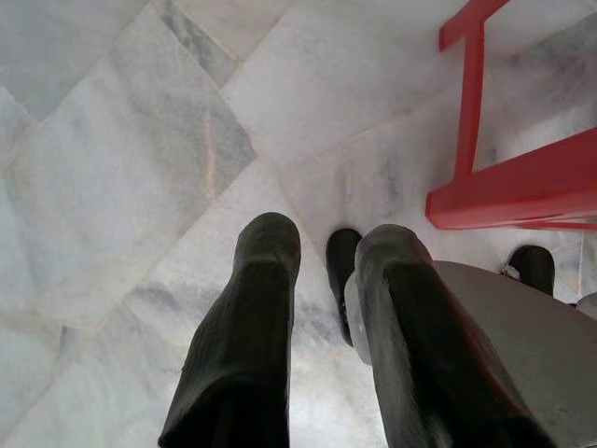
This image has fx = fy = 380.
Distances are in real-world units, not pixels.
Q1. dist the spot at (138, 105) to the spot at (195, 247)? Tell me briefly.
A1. Roughly 263 millimeters in a straight line.

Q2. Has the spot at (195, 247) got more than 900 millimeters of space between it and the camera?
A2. No.

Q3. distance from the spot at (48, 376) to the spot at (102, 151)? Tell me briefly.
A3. Just about 417 millimeters.

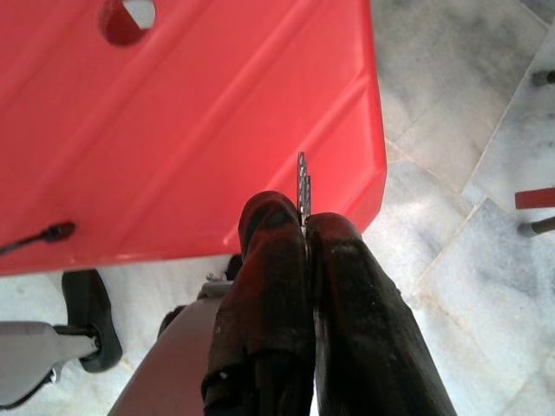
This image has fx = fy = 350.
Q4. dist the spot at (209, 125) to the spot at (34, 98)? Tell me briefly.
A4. Roughly 94 millimeters in a straight line.

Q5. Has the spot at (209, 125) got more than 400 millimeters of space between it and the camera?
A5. No.

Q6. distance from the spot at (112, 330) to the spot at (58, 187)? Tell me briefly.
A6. Just about 524 millimeters.

